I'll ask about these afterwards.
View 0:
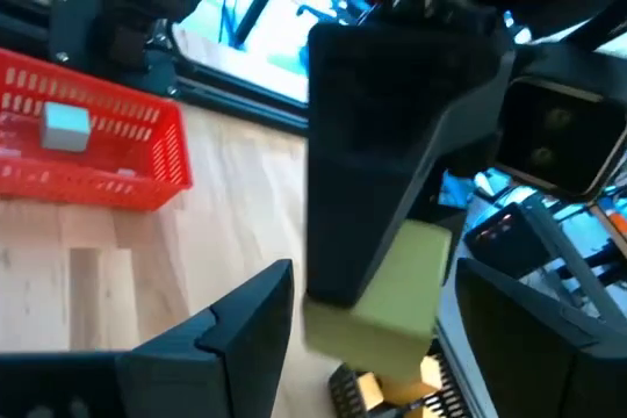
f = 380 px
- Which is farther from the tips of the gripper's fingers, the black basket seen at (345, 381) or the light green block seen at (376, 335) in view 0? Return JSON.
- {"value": "black basket"}
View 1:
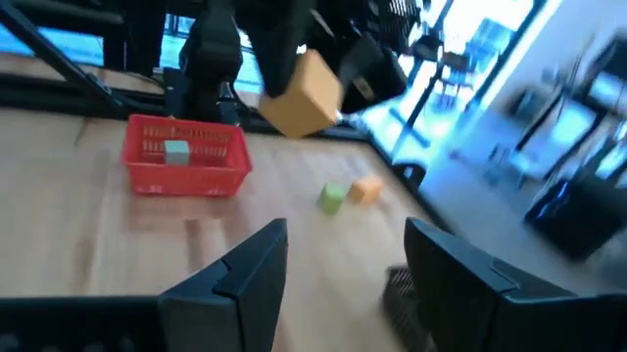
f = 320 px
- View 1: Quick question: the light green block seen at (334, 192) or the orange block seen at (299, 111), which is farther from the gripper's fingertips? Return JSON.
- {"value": "light green block"}
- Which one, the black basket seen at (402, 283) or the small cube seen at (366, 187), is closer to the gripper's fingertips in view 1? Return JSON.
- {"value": "black basket"}
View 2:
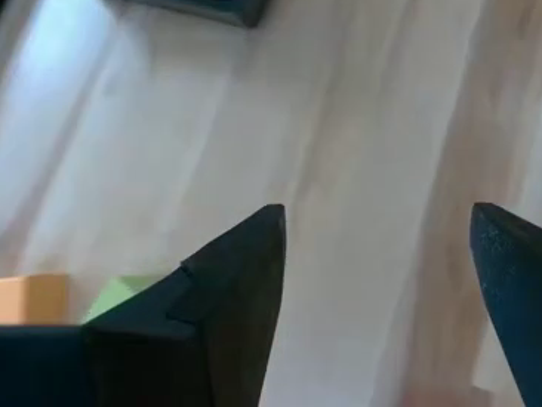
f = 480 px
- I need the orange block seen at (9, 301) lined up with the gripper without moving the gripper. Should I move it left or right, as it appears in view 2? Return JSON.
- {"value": "right"}
